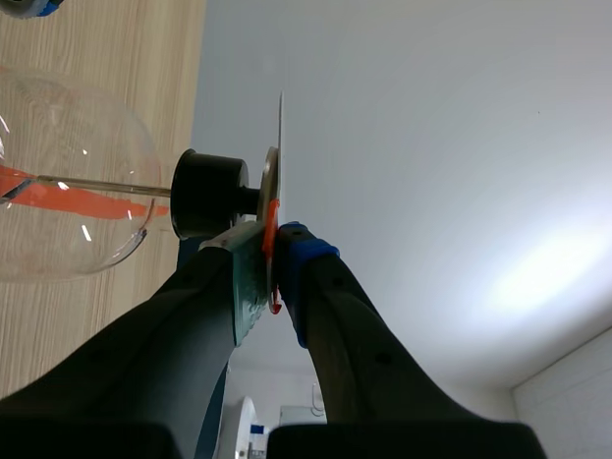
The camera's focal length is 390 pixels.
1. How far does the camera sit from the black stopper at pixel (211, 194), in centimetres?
15.5
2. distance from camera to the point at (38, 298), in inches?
10.0
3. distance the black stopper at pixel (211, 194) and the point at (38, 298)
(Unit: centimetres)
18.1
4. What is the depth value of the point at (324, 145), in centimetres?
121.3
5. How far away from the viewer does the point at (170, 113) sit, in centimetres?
44.6
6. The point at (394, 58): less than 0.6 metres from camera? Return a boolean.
False
